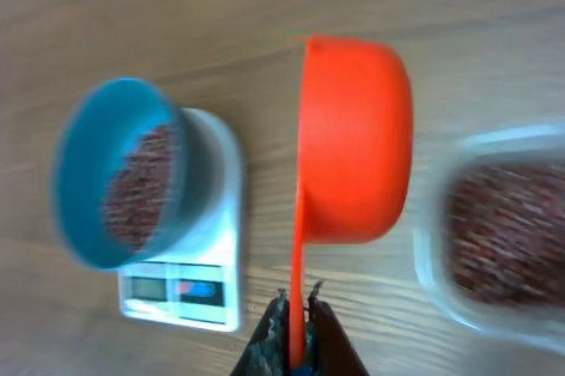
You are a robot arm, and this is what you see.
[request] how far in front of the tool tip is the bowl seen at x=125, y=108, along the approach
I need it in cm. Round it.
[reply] 30 cm along the approach axis.
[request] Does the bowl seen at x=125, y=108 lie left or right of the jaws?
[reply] From what I can see, left.
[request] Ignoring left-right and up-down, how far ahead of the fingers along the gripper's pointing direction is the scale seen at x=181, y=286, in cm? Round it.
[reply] Roughly 24 cm.
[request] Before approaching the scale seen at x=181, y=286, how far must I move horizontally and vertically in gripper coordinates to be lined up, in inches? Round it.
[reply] You'd move 5 in to the left and 8 in down.
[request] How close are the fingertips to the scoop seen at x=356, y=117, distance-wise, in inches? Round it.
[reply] About 2 in straight-line.
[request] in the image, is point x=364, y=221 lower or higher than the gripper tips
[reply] Point x=364, y=221 is higher in the image.
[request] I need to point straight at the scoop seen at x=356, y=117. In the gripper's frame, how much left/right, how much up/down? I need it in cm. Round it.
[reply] Aligning the claw with the scoop seen at x=356, y=117 in the tool frame takes 1 cm to the right and 5 cm up.
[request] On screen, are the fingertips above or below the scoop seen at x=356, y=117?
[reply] In the camera image, the fingertips are below the scoop seen at x=356, y=117.
